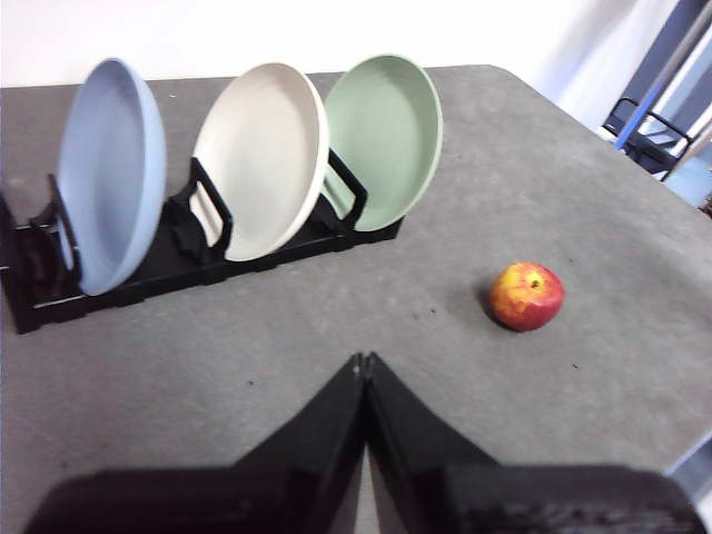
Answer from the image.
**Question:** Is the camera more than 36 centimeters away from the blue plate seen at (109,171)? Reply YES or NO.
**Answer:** YES

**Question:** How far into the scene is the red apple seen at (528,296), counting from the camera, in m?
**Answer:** 0.53 meters

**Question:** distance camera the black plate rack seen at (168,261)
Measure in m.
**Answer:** 0.51 meters

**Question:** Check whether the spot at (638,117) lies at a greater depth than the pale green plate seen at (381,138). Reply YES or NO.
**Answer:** YES

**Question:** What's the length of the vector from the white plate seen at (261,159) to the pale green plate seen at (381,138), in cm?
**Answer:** 15 centimeters

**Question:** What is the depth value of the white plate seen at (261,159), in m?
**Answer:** 0.54 meters

